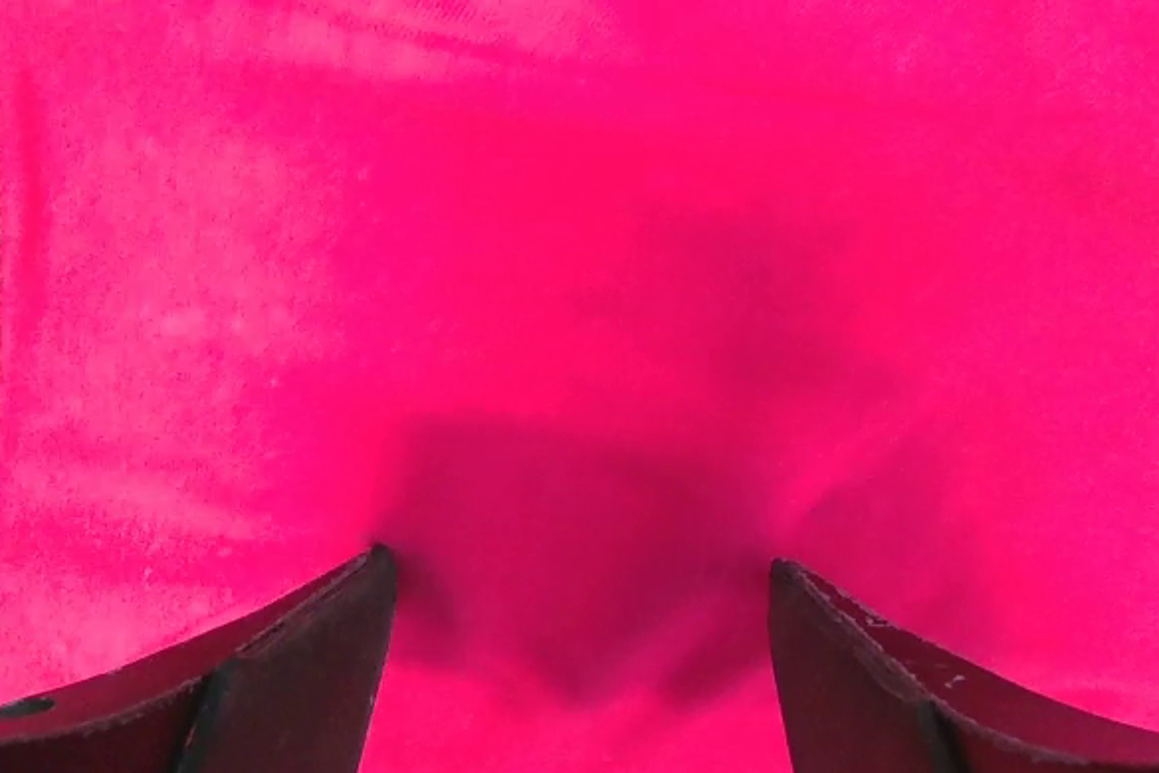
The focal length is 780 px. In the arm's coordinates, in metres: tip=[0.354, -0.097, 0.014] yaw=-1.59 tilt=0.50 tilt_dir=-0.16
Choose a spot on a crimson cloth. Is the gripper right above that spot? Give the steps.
Crimson cloth: pixel (601, 306)
Going straight down, the gripper lands at: (578, 566)
Gap right in the picture ≈ 0.005 m
Gap up in the picture ≈ 0.051 m
Picture right, in the arm's axes = (cos(yaw), sin(yaw)) = (cos(-1.59), sin(-1.59)) = (-0.019, -1.000)
Picture up, in the arm's axes = (-sin(yaw), cos(yaw)) = (1.000, -0.019)
Move = gap right × picture right + gap up × picture up = 0.005 × (-0.019, -1.000) + 0.051 × (1.000, -0.019) = (0.051, -0.006) m
Goal = tip + move = (0.354, -0.097) + (0.051, -0.006) = (0.405, -0.103) m
Distance to move = √(0.051² + (-0.006)²) = 0.051 m
Lined up (within 0.02 m)? 0.051 ≥ 0.02, so no
